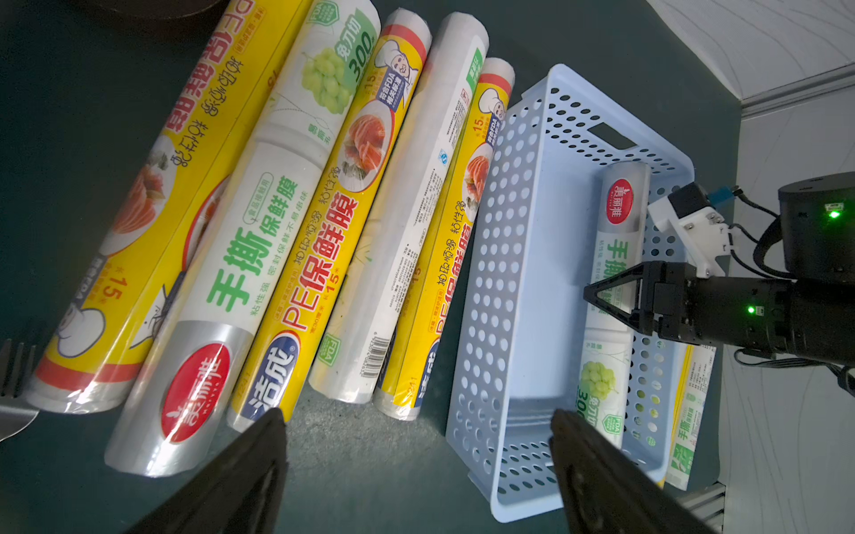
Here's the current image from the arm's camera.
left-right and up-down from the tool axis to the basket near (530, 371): right 0.124 meters, down 0.177 meters
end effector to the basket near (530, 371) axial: 0.192 meters
